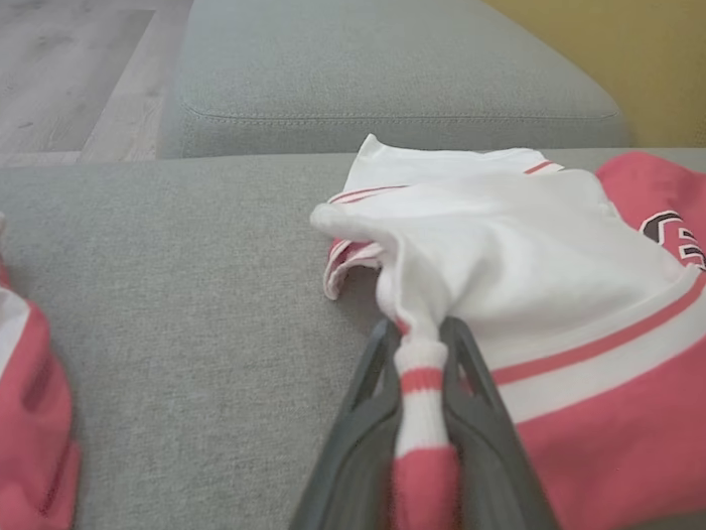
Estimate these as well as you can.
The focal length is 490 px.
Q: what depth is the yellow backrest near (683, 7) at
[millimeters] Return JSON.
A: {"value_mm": 542}
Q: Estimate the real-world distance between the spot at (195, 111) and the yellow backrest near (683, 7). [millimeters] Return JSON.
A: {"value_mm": 566}
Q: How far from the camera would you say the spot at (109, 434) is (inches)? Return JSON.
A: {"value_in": 6.9}
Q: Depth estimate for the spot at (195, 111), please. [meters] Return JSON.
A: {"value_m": 0.521}
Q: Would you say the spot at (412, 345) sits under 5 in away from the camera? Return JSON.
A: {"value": true}
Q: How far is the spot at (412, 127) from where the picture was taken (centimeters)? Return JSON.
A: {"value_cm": 52.9}
